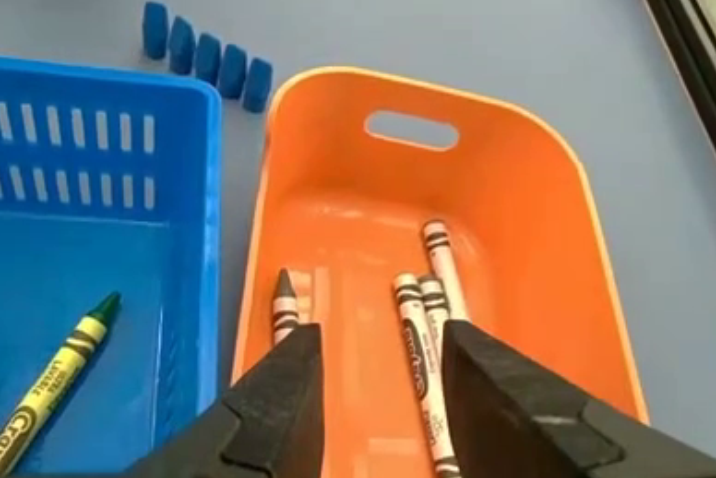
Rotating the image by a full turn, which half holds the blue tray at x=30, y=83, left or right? left
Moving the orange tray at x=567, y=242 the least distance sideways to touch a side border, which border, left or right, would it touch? right
